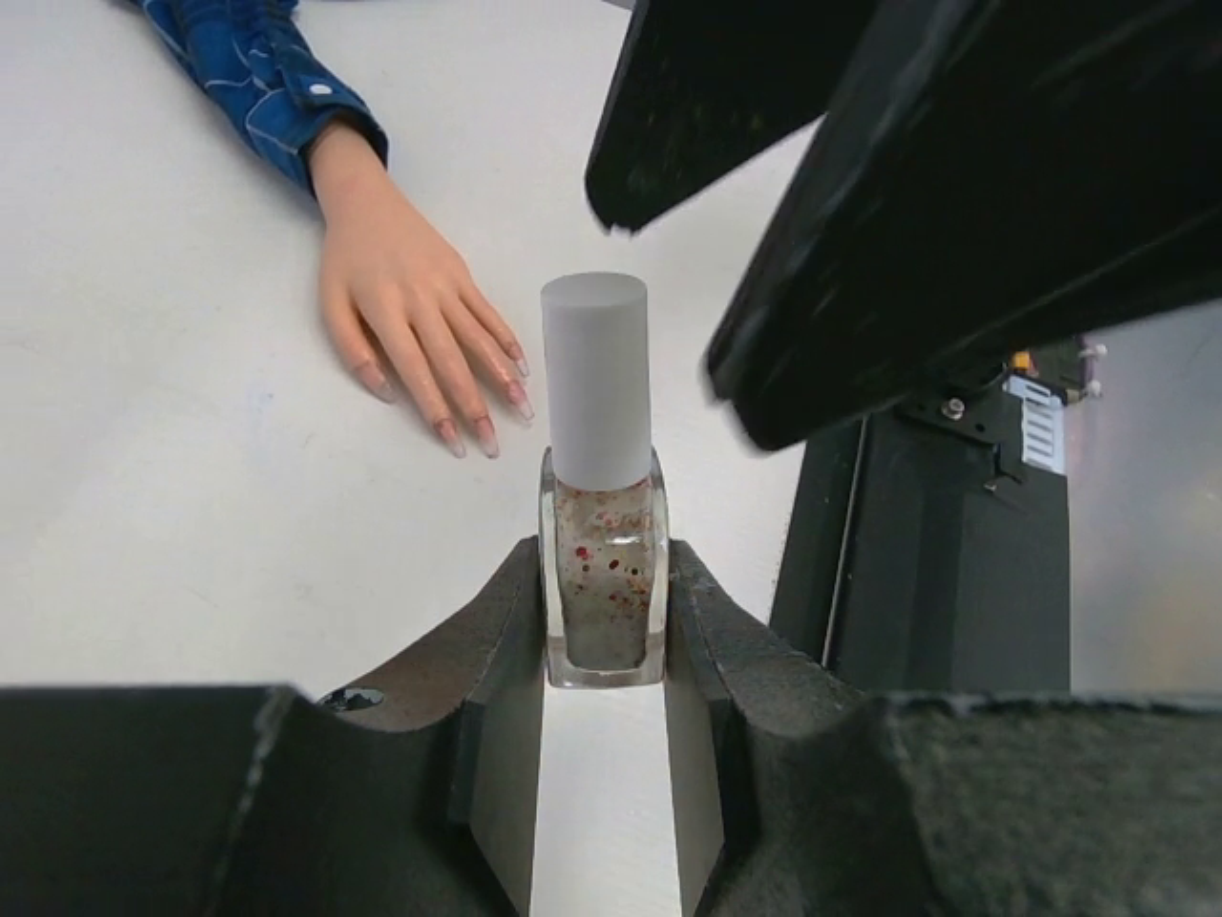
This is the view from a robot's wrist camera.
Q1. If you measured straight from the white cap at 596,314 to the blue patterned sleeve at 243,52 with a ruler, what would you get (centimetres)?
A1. 52.3 cm

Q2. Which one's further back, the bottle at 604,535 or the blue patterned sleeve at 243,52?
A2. the blue patterned sleeve

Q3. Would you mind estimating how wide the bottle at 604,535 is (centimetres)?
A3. 2.0 cm

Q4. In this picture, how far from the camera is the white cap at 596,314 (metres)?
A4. 0.102 m

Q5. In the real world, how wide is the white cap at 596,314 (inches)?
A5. 0.6 in

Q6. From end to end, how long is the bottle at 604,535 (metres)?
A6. 0.067 m

